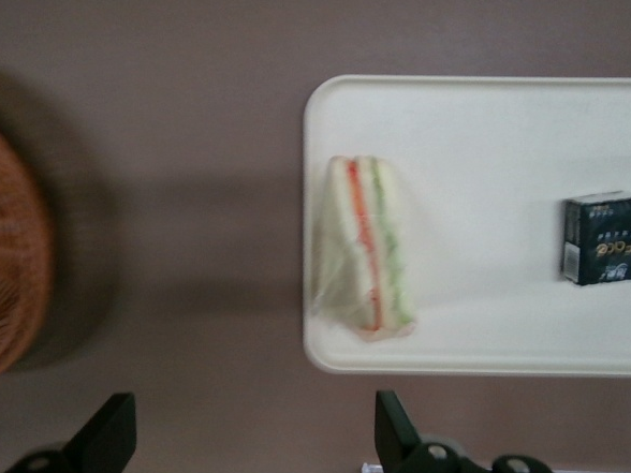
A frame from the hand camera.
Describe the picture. A robot gripper is above a table with a pale tray holding two packaged-looking items, and a round brown woven object sits at the left edge.
Say which is more distant from the camera: the tray seen at (483, 114) or point (381, 369). Point (381, 369).
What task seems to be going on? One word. Sorting
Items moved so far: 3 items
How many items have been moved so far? So far, 3 items have been moved.
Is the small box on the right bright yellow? No, it's mostly black.
